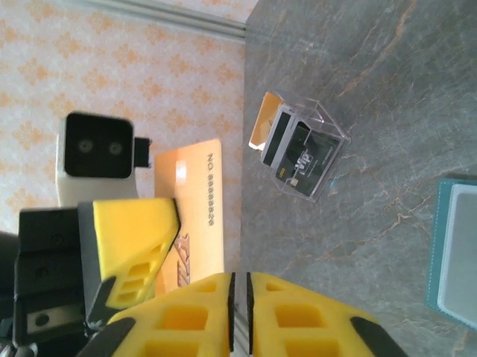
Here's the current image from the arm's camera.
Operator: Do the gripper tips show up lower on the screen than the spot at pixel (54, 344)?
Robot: No.
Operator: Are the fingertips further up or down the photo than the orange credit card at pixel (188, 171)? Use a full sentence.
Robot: In the photo, the fingertips appear further down.
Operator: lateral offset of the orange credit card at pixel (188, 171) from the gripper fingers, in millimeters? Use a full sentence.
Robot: Measured sideways from the fingers, the position of the orange credit card at pixel (188, 171) is 23 millimeters to the left.
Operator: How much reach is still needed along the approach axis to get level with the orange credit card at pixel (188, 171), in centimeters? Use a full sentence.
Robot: The fingertips would draw even with the orange credit card at pixel (188, 171) after a forward move of 4.3 centimeters.
